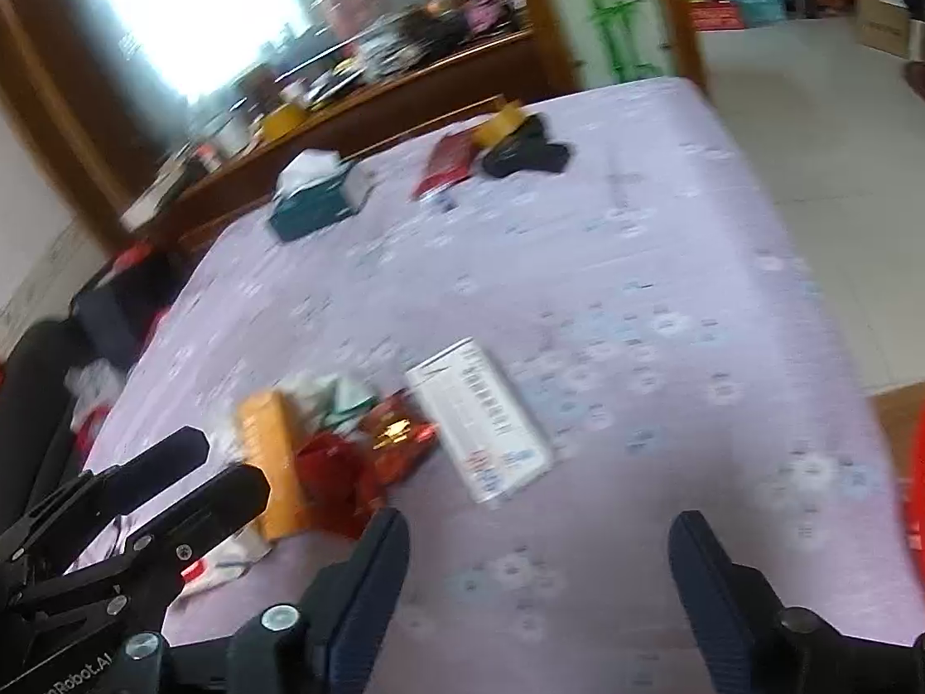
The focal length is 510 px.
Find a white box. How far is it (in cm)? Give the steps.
Location: (480, 432)
Endpoints: (441, 443), (518, 398)
Apparent span = sqrt((518 - 441)**2 + (443 - 398)**2) = 89 px
Real span ~ 5.7 cm
Depth = focal length * real span / apparent span = 510 * 5.7 / 89 = 32.7 cm
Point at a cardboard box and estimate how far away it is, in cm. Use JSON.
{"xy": [903, 407], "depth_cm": 37.9}
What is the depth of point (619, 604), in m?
0.246
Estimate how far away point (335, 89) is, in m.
0.857
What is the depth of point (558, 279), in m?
0.424
